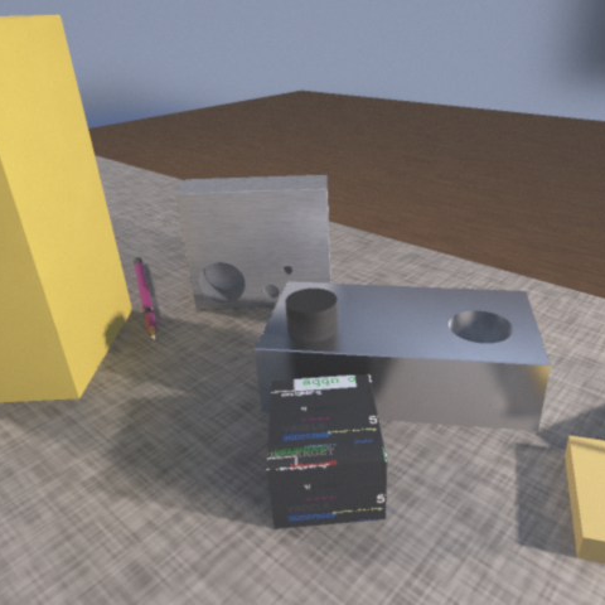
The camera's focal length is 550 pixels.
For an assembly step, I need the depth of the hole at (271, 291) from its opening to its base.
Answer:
0.7 centimeters
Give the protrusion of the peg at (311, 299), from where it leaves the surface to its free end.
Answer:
1.9 centimeters
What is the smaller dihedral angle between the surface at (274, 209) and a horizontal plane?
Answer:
90°
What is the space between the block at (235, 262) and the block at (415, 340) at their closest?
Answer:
4.4 centimeters
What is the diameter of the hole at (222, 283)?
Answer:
3.5 centimeters
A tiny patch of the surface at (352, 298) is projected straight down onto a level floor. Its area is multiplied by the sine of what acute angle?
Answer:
90°
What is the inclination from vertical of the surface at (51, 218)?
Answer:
0°
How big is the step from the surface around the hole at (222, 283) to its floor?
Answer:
2.2 centimeters
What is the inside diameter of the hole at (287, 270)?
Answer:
0.8 centimeters
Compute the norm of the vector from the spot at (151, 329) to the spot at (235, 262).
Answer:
7.7 centimeters
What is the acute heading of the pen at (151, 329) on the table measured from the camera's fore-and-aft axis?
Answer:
17°
